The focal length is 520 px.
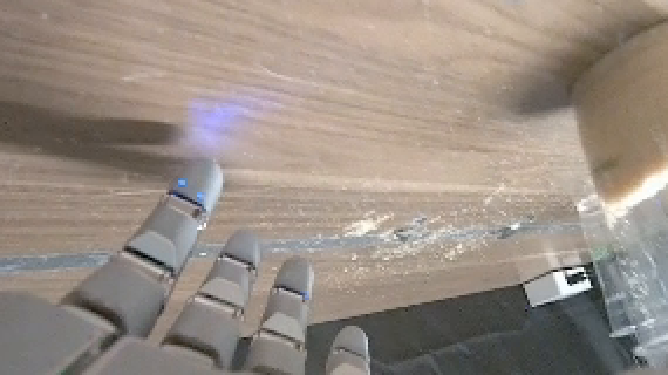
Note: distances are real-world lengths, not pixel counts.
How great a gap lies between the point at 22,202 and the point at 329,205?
0.158 m

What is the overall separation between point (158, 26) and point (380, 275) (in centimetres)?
41.6

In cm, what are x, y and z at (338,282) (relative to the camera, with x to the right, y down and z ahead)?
(0.5, 8.7, 50.0)

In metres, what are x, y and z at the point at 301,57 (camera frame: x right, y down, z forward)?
(-0.011, -0.039, 0.178)

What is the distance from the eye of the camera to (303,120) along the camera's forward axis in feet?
0.700

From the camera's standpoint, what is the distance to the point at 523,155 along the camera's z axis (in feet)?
1.116

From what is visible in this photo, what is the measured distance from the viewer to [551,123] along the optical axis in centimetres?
30.3

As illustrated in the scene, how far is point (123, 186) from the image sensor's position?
214mm

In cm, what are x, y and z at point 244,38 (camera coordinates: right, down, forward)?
(-2.6, -4.0, 16.2)

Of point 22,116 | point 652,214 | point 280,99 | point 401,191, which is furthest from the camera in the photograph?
point 401,191

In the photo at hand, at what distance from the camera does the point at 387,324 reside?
750 mm

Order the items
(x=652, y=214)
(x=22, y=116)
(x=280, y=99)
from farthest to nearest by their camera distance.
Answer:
(x=652, y=214), (x=280, y=99), (x=22, y=116)

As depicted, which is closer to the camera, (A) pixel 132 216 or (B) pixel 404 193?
(A) pixel 132 216

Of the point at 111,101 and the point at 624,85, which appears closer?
the point at 111,101

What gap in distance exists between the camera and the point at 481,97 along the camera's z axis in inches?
9.78

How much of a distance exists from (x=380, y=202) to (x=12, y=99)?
0.220m

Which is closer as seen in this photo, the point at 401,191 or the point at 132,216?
the point at 132,216

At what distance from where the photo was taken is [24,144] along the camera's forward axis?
0.170m

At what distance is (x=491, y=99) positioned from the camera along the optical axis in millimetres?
254

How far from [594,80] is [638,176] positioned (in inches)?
1.94

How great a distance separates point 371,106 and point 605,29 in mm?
104

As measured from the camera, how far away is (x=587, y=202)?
53.6 centimetres

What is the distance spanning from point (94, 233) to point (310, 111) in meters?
0.116
